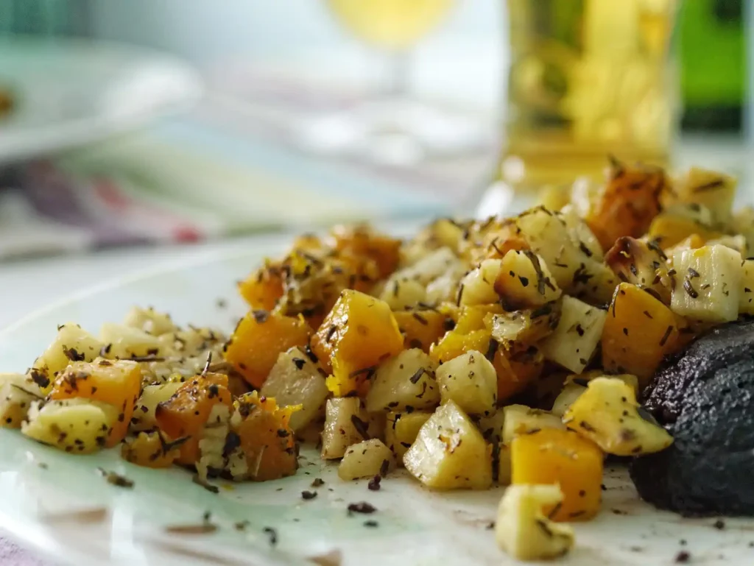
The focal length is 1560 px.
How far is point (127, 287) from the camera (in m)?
0.393
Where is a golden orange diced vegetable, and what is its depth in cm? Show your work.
Position in the image: (356, 341)
Edge pixels: (336, 395), (372, 296)
Size in pixels = √((372 - 336)² + (395 - 296)²) = 105 px
Physical size ≈ 2.2 cm
Distance from the camera = focal length · physical size / size in pixels = 1560 · 2.2 / 105 = 32.7 cm
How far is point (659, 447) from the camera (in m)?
0.297
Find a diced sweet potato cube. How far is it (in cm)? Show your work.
Position in the image: (637, 333)
Edge pixels: (640, 288), (640, 386)
Size in pixels = 386 - 288 = 98 px
Physical size ≈ 2.0 cm
Distance from the camera = focal length · physical size / size in pixels = 1560 · 2.0 / 98 = 31.8 cm
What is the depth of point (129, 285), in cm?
39.5
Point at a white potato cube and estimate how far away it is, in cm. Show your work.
Position in the image: (450, 452)
Edge pixels: (422, 426), (488, 486)
Size in pixels = √((488 - 422)² + (486 - 426)²) = 89 px
Physical size ≈ 1.7 cm
Distance from the camera = focal length · physical size / size in pixels = 1560 · 1.7 / 89 = 29.8 cm
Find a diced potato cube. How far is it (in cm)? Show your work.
Position in the image: (615, 419)
Edge pixels: (577, 399), (666, 447)
Size in pixels = √((666 - 577)² + (447 - 399)²) = 101 px
Physical size ≈ 1.9 cm
Distance from the camera = focal length · physical size / size in pixels = 1560 · 1.9 / 101 = 29.3 cm
